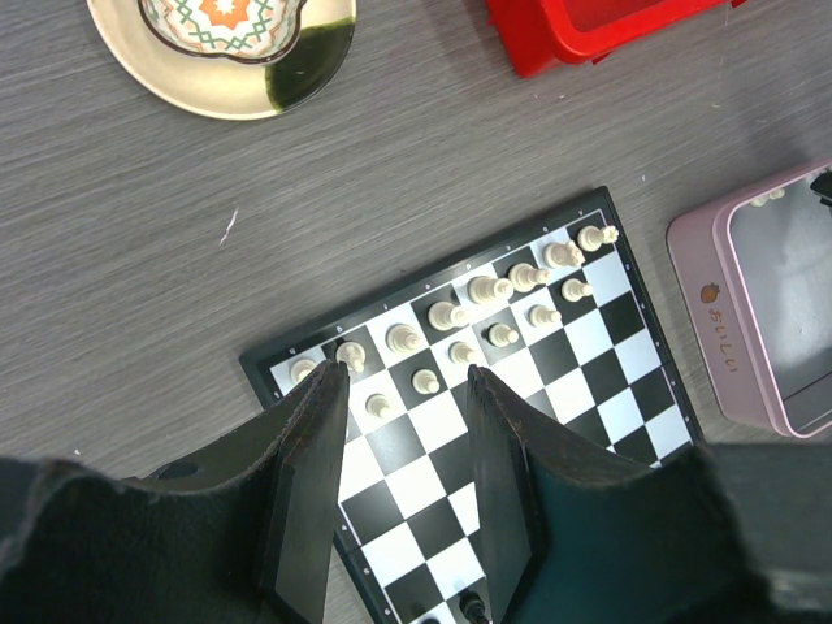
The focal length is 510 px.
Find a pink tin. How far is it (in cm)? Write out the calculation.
Pixel: (749, 252)
Edges: (750, 189), (750, 424)
Size in the image = 424 - 189 = 235 px
True size ≈ 17.9 cm
Distance = focal length · true size / size in the image = 510 · 17.9 / 235 = 38.8 cm
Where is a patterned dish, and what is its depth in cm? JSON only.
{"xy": [243, 31], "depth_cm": 30.4}
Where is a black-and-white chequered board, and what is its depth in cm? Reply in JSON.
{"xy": [596, 371], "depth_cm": 36.7}
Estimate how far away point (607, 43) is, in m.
0.30
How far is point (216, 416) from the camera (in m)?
0.31
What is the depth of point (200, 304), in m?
0.31
